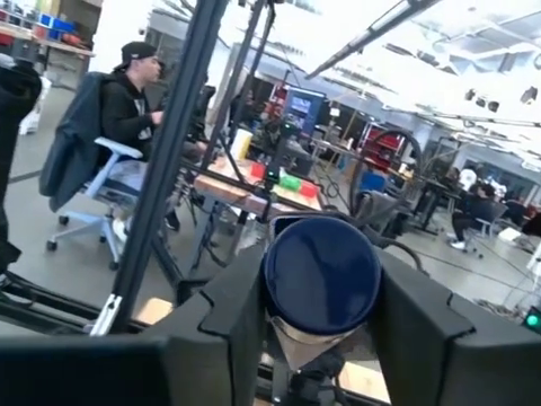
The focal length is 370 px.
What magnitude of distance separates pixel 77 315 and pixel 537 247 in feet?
18.99

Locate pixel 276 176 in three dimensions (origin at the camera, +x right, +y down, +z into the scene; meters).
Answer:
(0.038, -0.158, 2.178)

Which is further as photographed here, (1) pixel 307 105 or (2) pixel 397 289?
(1) pixel 307 105

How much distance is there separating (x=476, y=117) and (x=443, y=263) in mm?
2168

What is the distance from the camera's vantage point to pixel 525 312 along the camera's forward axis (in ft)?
10.79

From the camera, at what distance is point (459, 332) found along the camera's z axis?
0.06m

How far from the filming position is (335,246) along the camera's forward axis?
0.295 ft

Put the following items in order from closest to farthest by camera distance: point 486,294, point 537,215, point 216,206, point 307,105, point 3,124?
1. point 3,124
2. point 216,206
3. point 307,105
4. point 486,294
5. point 537,215

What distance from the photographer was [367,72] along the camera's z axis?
521.7cm

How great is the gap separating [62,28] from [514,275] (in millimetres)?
6632

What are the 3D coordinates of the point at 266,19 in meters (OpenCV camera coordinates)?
(-0.023, -1.122, 2.229)

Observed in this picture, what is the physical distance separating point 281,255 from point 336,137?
5541mm

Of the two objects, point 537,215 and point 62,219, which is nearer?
point 62,219

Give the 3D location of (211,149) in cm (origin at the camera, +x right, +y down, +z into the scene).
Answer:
(-32.7, -29.8, 204.5)

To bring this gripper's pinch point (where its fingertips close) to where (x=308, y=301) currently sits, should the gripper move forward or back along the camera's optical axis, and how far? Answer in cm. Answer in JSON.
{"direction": "back", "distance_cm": 2.3}

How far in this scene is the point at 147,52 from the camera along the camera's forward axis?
2258 millimetres

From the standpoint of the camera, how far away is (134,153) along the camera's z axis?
6.989 ft

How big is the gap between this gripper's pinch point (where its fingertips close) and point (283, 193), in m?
2.00

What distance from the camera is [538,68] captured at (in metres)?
4.27

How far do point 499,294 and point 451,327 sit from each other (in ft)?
17.49

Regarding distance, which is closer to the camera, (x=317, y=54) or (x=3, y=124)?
(x=3, y=124)

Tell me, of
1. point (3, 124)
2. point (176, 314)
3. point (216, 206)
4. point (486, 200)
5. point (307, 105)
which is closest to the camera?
point (176, 314)

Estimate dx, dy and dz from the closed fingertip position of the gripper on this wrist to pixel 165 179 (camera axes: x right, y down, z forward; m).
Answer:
(-0.176, -0.054, 0.459)

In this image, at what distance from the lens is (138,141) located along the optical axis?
86.12 inches

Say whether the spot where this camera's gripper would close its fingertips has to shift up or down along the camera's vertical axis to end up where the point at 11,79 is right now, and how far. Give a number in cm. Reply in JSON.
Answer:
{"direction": "up", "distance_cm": 20.0}

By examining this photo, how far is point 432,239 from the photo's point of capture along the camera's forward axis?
18.659 ft
